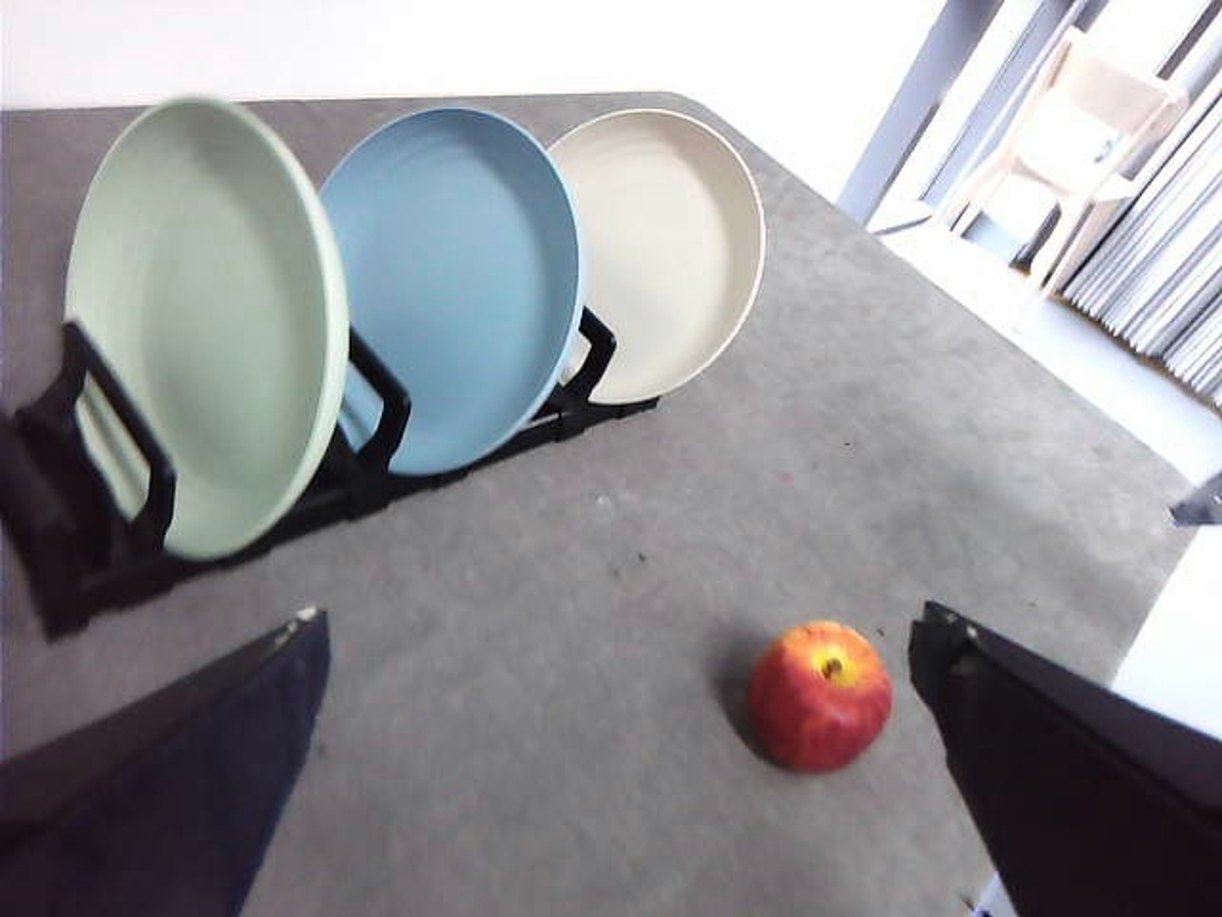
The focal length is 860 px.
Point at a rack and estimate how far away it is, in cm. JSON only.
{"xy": [90, 558], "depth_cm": 38.5}
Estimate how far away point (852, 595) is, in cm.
57.1
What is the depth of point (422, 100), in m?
0.854
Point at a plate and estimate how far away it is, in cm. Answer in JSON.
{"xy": [205, 272], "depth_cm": 42.5}
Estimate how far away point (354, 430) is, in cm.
48.5
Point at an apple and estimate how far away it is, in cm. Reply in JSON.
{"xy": [821, 682], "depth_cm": 42.2}
